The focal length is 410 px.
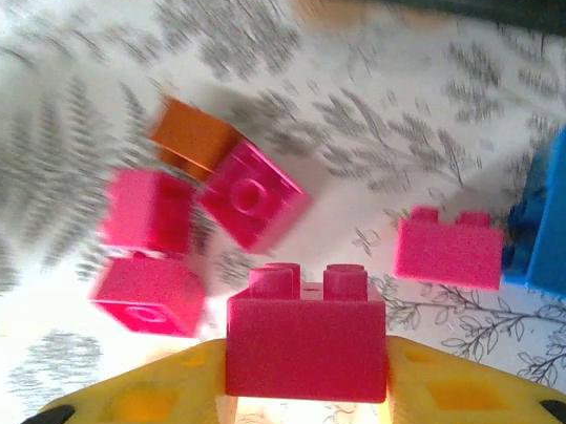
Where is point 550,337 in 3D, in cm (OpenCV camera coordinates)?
(9.5, 4.4, 14.1)

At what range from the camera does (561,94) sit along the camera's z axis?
0.150 metres

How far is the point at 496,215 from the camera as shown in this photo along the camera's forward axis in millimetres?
151

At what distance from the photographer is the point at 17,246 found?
0.215 m

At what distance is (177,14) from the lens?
0.206 meters

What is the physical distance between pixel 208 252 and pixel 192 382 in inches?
4.46

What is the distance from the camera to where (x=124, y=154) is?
20.4cm

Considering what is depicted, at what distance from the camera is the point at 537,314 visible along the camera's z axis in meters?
0.143

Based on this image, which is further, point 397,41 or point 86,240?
point 86,240

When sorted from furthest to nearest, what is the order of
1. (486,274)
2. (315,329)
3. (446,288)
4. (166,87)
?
(166,87) → (446,288) → (486,274) → (315,329)

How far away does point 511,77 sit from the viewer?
0.512 ft

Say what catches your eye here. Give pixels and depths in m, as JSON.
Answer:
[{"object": "magenta lego", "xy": [306, 345], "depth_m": 0.080}]

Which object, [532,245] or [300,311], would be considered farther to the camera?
[532,245]

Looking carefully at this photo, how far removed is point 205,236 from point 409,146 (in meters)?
0.096

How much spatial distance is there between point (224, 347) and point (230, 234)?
0.074 m

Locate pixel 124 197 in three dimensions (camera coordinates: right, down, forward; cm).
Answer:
(-6.2, -0.6, 16.3)

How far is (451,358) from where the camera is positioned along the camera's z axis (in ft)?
0.253

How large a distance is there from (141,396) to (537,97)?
0.165 metres
